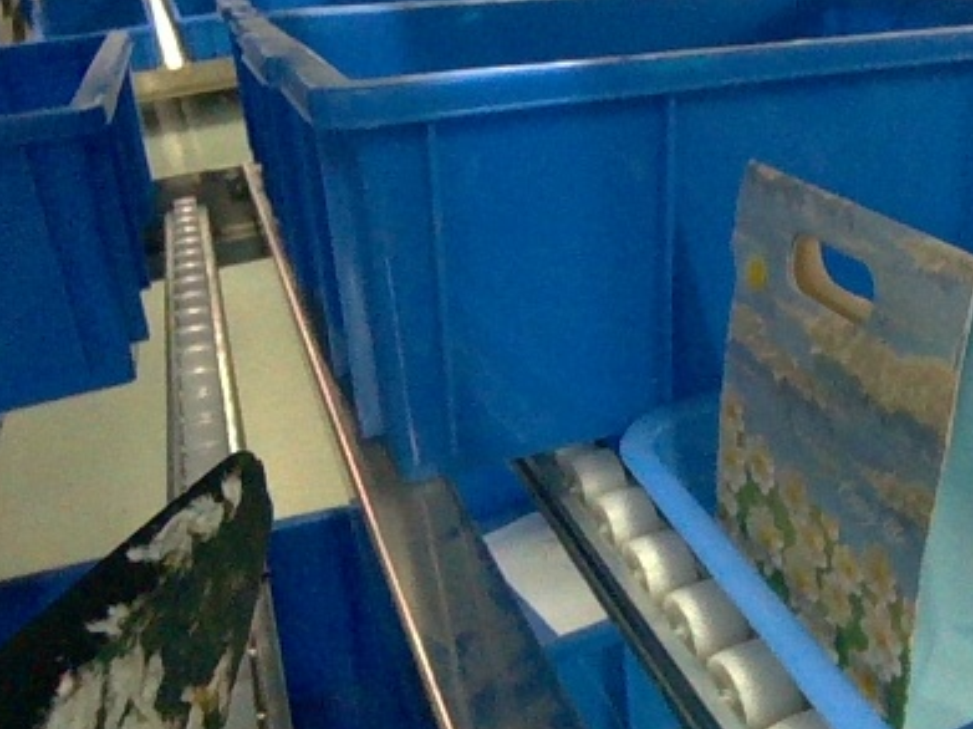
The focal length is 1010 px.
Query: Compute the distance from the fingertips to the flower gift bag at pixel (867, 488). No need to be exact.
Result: Around 0.23 metres.
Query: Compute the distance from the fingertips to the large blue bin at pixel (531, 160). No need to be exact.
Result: Around 0.31 metres.
